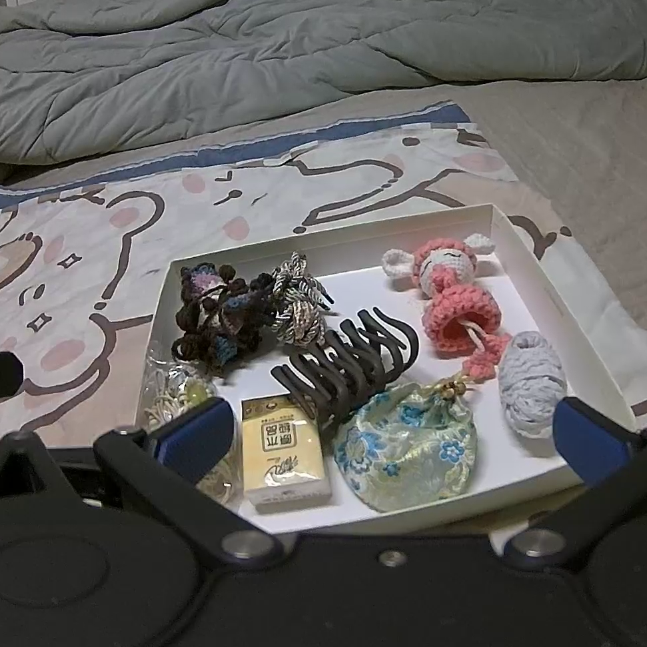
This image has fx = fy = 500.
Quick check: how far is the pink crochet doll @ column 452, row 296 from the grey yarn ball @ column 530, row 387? 0.093m
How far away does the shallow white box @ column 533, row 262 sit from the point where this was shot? 0.401m
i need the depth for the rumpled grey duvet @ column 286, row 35 0.806m
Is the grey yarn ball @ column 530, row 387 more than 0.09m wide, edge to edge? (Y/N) N
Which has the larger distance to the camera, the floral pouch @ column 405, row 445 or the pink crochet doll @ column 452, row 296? the pink crochet doll
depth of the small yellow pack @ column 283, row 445 0.301m
